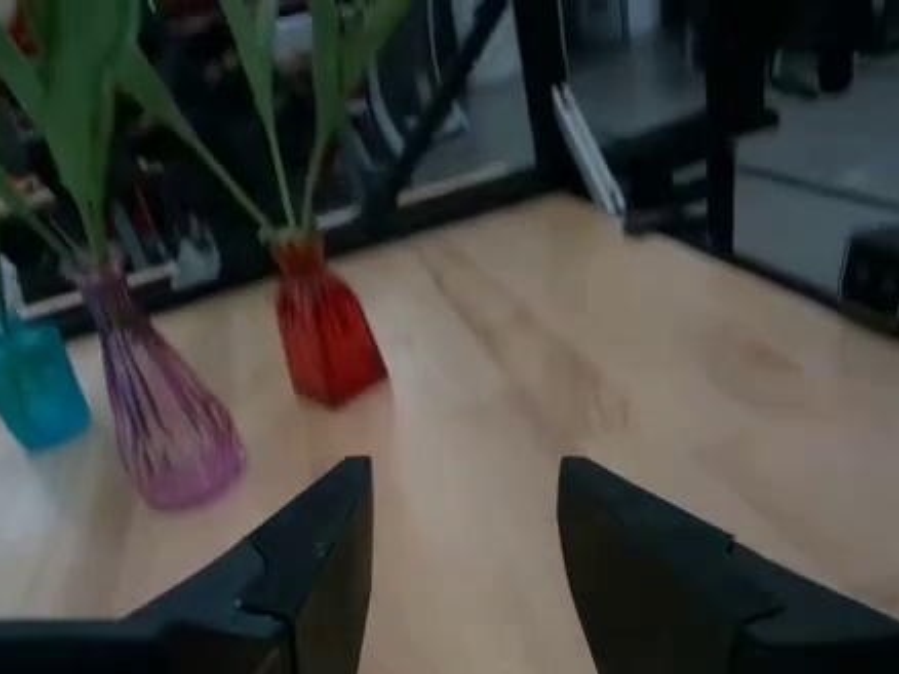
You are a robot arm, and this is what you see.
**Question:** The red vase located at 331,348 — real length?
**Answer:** 0.107 metres

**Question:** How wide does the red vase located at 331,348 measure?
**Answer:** 0.054 metres

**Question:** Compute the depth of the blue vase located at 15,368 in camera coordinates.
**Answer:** 0.474 metres

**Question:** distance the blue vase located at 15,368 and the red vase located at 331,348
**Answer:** 0.238 metres

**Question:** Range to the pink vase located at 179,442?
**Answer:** 0.386 metres

